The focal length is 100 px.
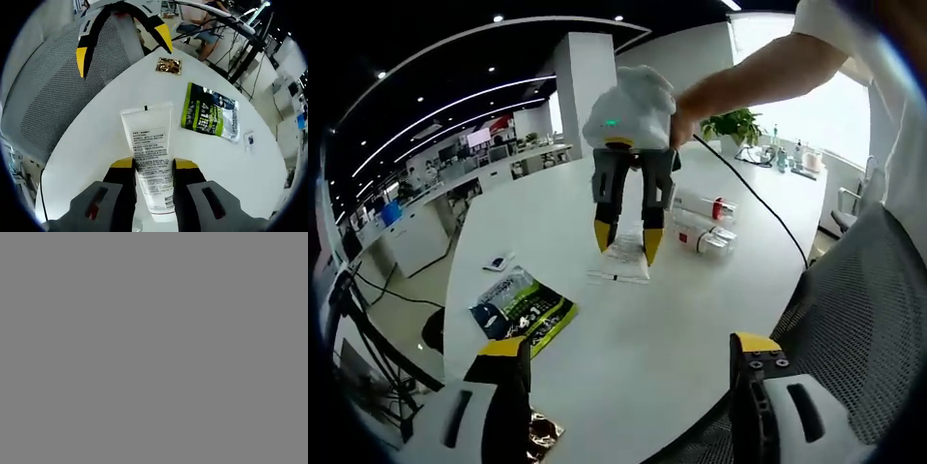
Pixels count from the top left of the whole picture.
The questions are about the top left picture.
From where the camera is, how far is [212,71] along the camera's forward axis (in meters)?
0.25

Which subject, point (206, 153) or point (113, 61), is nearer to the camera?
point (206, 153)

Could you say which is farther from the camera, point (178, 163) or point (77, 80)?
point (77, 80)

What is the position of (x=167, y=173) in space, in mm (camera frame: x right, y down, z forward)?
(14, 65, 98)

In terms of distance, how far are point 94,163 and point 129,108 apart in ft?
0.41

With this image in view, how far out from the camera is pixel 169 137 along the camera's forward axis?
3.95 inches

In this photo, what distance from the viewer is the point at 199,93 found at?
0.700 feet

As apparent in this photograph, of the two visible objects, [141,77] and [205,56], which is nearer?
[141,77]

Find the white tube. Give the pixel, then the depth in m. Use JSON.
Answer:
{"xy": [153, 161], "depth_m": 0.099}

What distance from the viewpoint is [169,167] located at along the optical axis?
99 millimetres

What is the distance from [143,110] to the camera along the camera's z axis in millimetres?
103

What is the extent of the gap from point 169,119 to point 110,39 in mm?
229

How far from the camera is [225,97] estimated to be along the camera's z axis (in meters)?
0.22

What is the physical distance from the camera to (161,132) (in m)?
0.10

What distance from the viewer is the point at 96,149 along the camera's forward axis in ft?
0.51

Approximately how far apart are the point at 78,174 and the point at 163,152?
178mm

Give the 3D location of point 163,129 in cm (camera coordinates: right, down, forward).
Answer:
(0.8, 1.5, 10.0)

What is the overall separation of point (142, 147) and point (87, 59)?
14.7cm
